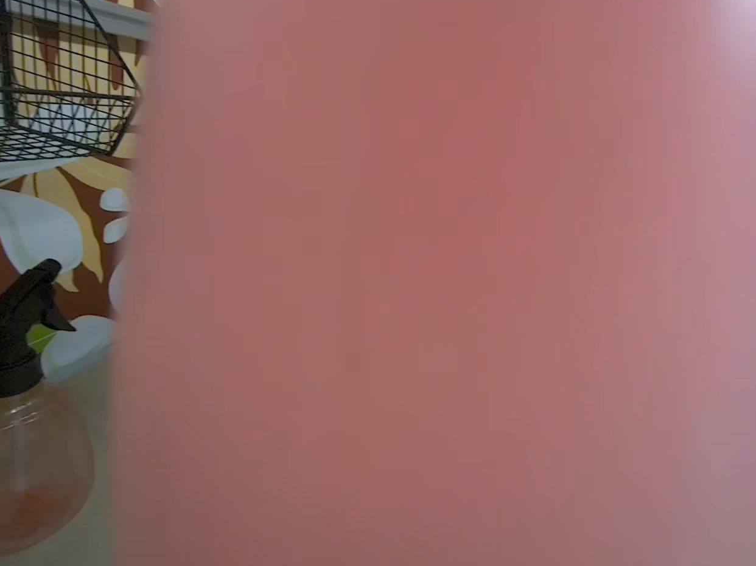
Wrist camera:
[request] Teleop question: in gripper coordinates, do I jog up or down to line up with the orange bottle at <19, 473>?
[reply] down
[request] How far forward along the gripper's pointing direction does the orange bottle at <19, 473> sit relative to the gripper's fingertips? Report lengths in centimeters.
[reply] 13.7 centimeters
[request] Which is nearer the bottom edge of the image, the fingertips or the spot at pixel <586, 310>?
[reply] the fingertips
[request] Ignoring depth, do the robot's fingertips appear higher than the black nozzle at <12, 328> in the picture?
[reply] no
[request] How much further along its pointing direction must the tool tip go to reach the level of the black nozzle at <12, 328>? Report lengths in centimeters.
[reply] 17.4 centimeters
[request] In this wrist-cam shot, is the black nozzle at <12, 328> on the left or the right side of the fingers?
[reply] left
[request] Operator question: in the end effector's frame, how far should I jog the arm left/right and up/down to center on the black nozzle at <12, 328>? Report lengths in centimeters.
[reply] left: 30.3 centimeters, down: 9.3 centimeters
